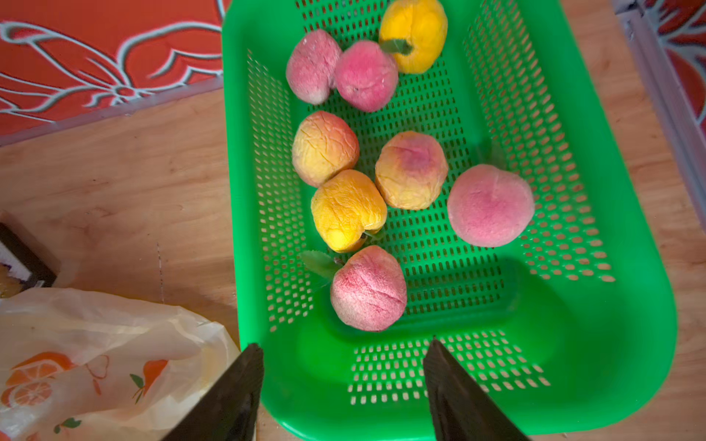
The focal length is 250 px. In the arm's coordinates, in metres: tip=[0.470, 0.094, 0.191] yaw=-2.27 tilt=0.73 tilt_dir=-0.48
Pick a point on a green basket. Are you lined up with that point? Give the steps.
Green basket: at (630, 305)
Where the gripper would land if it went straight down: (371, 318)
Offset right in the image ≈ 0.157 m
Offset up in the image ≈ 0.015 m
Image right, in the arm's axes = (cos(yaw), sin(yaw)) = (cos(-2.27), sin(-2.27)) = (-0.644, -0.765)
Image up, in the arm's axes = (-sin(yaw), cos(yaw)) = (0.765, -0.644)
Move = offset right * image right + offset up * image up = 0.157 * (-0.644, -0.765) + 0.015 * (0.765, -0.644) = (-0.090, -0.130) m
New position = tip + move = (0.470, 0.094) + (-0.090, -0.130) = (0.380, -0.036) m
Distance to move = sqrt((-0.090)^2 + (-0.130)^2) = 0.158 m
Lined up (within 0.02 m)? 0.158 >= 0.02, so no
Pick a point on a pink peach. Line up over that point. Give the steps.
Pink peach: at (369, 287)
Where the gripper would land if it went straight down: (371, 318)
Offset right in the image ≈ -0.001 m
Offset up in the image ≈ 0.021 m
Image right, in the arm's axes = (cos(yaw), sin(yaw)) = (cos(-2.27), sin(-2.27)) = (-0.644, -0.765)
Image up, in the arm's axes = (-sin(yaw), cos(yaw)) = (0.765, -0.644)
Move = offset right * image right + offset up * image up = -0.001 * (-0.644, -0.765) + 0.021 * (0.765, -0.644) = (0.017, -0.013) m
New position = tip + move = (0.470, 0.094) + (0.017, -0.013) = (0.487, 0.081) m
Distance to move = sqrt(0.017^2 + (-0.013)^2) = 0.021 m
Lined up before moving (within 0.02 m)? 0.021 >= 0.02, so no
